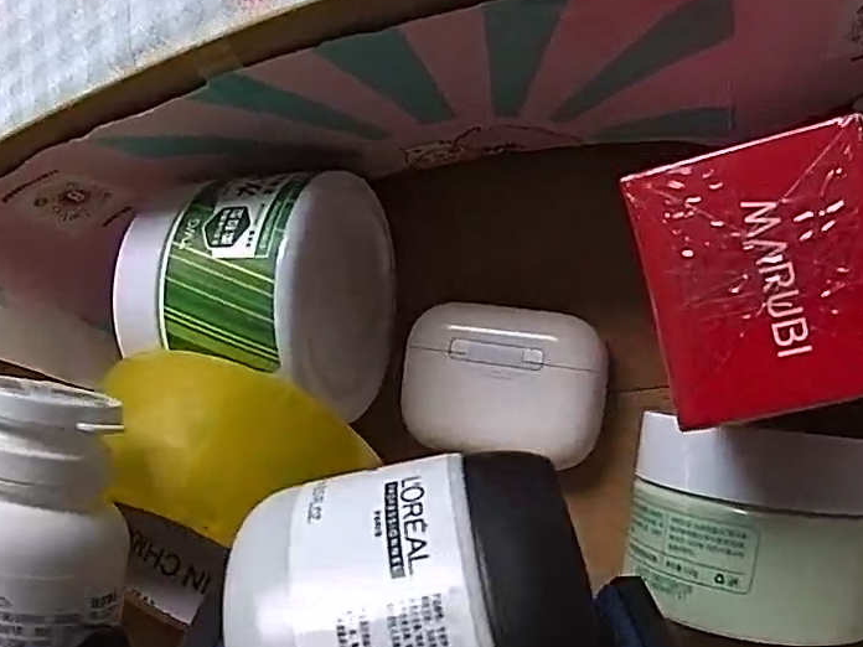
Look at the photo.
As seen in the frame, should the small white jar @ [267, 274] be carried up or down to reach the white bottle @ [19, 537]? down
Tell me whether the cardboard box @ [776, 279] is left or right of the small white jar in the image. right
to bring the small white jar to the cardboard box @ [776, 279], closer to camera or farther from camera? closer
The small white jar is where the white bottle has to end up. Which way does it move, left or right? right
